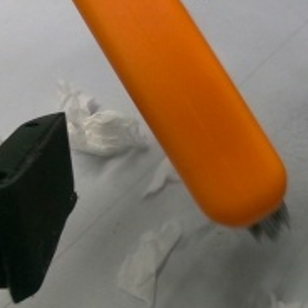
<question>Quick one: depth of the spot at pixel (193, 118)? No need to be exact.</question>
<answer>~9 cm</answer>
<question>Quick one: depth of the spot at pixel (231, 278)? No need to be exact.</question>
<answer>~17 cm</answer>
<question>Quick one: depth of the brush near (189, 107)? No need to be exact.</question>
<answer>~9 cm</answer>
